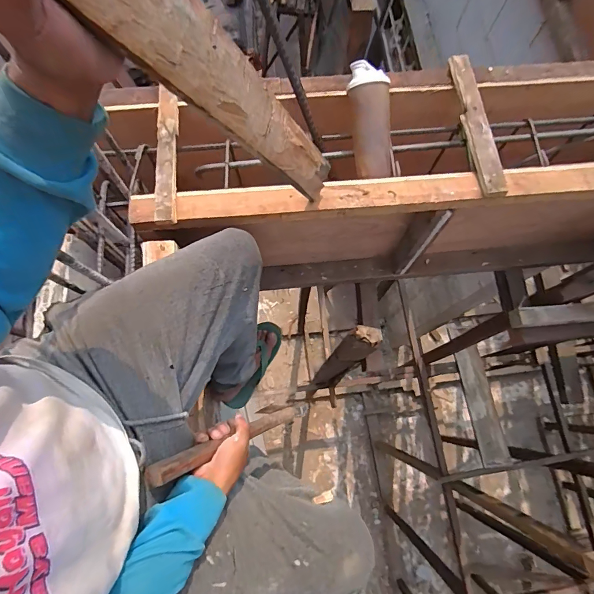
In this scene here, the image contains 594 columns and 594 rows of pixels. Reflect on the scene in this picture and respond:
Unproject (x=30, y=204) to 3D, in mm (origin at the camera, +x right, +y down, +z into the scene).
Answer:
(-199, -69, 278)

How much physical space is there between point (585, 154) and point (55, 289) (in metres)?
1.152

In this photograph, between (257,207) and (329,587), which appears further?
(257,207)

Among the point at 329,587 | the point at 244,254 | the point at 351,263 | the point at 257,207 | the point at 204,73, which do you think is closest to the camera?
the point at 204,73

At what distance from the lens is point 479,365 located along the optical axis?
209.0 centimetres

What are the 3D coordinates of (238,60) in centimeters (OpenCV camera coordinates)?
(-5.0, -20.0, 31.5)

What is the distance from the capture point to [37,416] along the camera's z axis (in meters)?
0.359

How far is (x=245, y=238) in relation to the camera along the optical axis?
0.636m

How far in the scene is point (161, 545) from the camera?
0.417m

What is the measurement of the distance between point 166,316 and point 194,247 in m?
0.129

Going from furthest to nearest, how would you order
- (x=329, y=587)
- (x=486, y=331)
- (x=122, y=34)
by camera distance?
(x=486, y=331) → (x=329, y=587) → (x=122, y=34)

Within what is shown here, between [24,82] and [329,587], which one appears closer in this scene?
[24,82]

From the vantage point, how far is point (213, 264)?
1.927 ft

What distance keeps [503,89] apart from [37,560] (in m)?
1.045

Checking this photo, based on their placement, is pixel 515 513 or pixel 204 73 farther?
pixel 515 513

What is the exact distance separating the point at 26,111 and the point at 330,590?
1.994ft

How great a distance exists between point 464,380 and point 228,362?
1.741 metres

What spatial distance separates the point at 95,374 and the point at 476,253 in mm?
994

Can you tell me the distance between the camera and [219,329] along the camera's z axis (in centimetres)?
60.0

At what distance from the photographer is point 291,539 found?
491 millimetres

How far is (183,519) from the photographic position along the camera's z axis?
437 mm

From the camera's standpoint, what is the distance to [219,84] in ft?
1.000

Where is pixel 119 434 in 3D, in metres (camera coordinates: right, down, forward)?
(-0.215, 0.167, 0.450)
